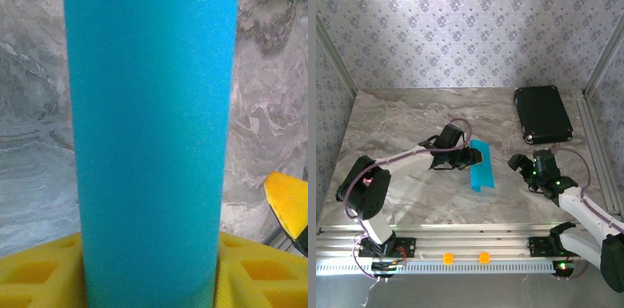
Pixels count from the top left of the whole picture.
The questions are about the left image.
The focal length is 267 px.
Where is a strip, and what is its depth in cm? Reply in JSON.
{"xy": [152, 138], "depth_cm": 5.4}
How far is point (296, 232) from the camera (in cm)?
24.6
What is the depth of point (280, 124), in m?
0.39
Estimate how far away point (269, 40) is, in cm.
32.0
